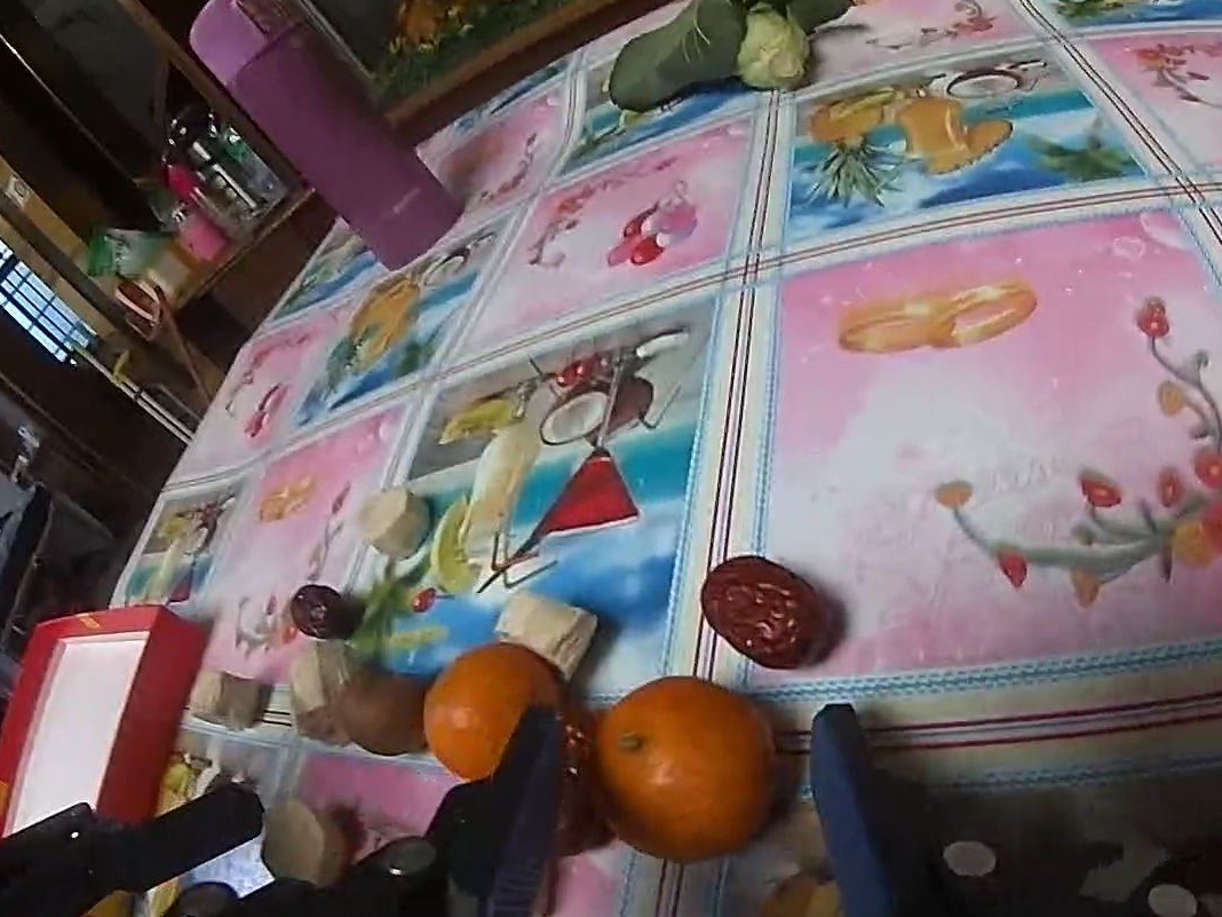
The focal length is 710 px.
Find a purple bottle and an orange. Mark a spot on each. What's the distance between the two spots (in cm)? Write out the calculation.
Purple bottle: at (250, 36), depth ≈ 25.3 cm
Orange: at (682, 749), depth ≈ 11.5 cm
Offset across the image ≈ 39.5 cm
Depth offset = 25.3 - 11.5 = 13.8 cm
Distance = √(offset across the image² + depth offset²) = √(39.5² + 13.8²) = 41.8 cm
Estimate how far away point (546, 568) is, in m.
0.187
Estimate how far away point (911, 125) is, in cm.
22.7
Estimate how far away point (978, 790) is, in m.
0.109
